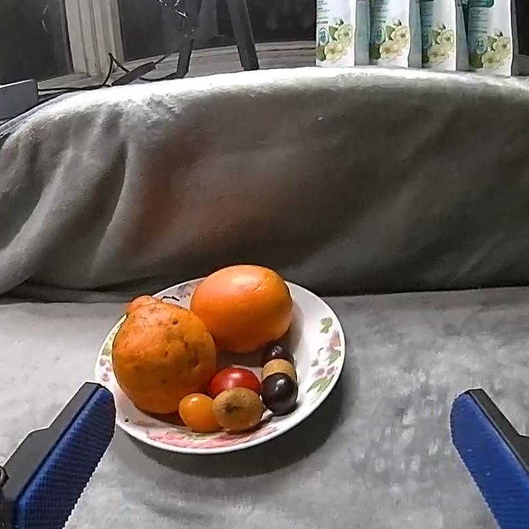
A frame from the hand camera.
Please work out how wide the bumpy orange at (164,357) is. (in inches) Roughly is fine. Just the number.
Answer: 3
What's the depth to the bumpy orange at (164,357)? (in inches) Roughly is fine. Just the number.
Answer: 9
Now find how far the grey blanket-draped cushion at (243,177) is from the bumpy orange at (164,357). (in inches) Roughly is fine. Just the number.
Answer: 6
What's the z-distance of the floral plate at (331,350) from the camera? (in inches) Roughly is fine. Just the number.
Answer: 11
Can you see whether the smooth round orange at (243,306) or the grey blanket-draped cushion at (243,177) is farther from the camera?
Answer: grey blanket-draped cushion
